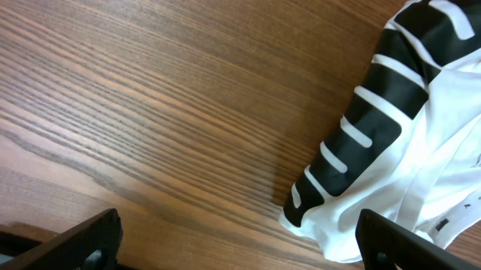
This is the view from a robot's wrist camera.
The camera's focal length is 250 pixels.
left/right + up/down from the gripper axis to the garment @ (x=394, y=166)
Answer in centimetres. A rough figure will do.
12 cm right and 3 cm down
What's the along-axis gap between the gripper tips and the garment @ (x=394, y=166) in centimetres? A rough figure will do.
9 cm
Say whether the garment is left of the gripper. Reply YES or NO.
NO
